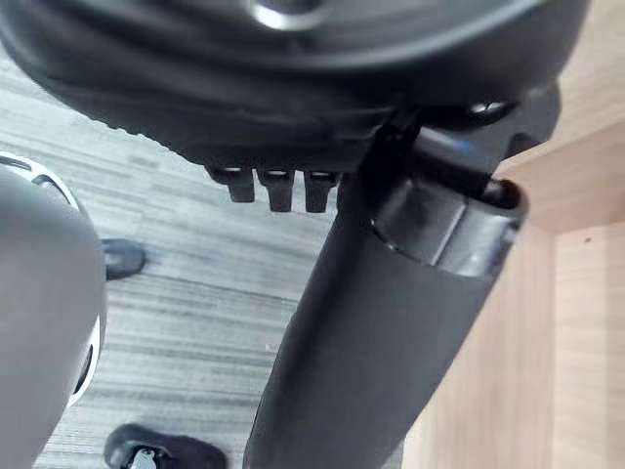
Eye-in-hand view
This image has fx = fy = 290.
the spot at (448, 34) depth: 3.6 centimeters
depth reading for the spot at (130, 342): 51.1 centimeters
nearer to lens (the spot at (42, 398) / the spot at (147, 256)): the spot at (42, 398)
more distant of the spot at (240, 418) / the spot at (49, 325): the spot at (240, 418)
